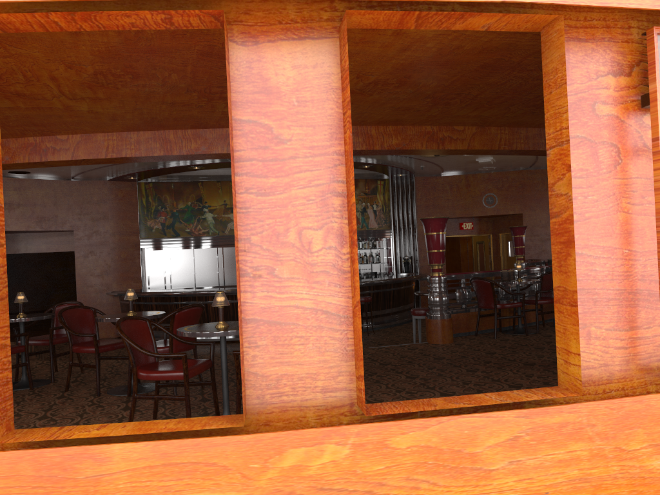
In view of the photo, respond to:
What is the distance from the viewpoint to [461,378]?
5.27 metres

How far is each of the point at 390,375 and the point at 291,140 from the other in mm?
3841

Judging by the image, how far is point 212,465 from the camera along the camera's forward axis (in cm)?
190

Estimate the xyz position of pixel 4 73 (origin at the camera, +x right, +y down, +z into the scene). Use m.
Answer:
(-1.75, -0.97, 3.07)

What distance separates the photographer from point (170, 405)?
4800mm

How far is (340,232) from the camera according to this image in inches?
85.6

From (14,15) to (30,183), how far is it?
11543 mm

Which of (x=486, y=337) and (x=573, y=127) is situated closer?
(x=573, y=127)

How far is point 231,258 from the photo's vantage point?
14.1m

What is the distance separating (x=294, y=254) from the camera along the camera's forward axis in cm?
215

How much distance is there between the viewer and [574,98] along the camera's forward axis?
2347 millimetres

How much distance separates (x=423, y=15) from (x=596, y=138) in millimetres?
897

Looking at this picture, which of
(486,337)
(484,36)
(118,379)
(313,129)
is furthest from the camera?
(486,337)

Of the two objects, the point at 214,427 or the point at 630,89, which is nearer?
the point at 214,427

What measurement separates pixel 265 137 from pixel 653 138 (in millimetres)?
1566

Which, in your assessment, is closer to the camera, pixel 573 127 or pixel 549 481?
pixel 549 481

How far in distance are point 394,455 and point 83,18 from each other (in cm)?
186

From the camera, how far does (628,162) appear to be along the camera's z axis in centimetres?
240

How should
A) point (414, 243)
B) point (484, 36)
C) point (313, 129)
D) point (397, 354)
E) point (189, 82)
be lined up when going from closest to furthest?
point (313, 129) < point (484, 36) < point (189, 82) < point (397, 354) < point (414, 243)

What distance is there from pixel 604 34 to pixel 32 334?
51.3 ft

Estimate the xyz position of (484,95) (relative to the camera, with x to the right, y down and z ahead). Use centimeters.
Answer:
(107, -111, 398)

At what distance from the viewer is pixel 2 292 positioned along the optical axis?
203 centimetres

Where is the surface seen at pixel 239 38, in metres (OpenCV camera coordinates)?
(-0.34, -0.81, 2.14)
